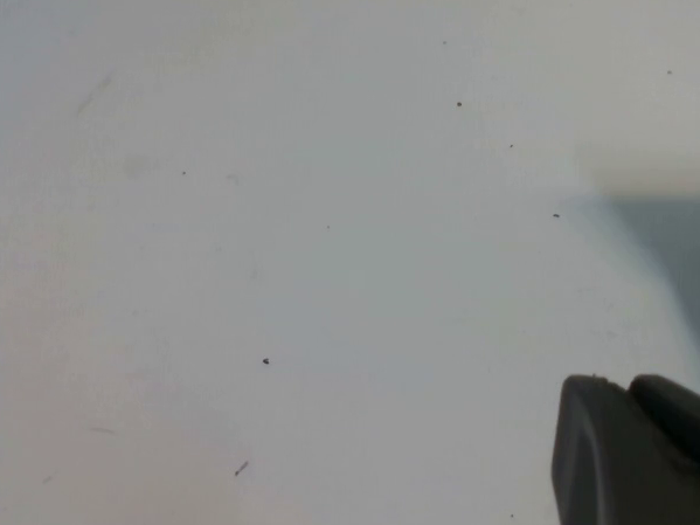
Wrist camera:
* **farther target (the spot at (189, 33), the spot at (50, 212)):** The spot at (189, 33).
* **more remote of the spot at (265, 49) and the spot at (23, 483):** The spot at (265, 49).
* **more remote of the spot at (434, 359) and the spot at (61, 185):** The spot at (61, 185).
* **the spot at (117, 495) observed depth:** 25 cm.
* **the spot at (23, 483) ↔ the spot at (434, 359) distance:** 16 cm.
